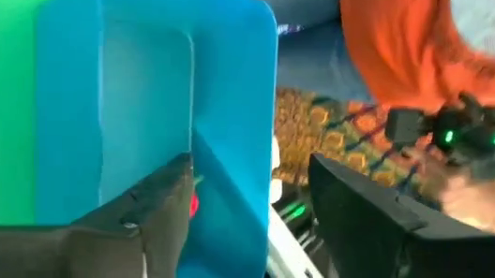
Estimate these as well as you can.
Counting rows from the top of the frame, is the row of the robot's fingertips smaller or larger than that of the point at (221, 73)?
The row number is larger for the robot's fingertips.
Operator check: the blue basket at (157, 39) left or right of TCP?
Left for the blue basket at (157, 39).
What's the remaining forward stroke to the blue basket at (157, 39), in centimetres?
About 11.0 cm.
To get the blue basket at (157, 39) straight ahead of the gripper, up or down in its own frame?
You'd move up.
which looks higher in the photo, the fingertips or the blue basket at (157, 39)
The blue basket at (157, 39) is higher in the photo.
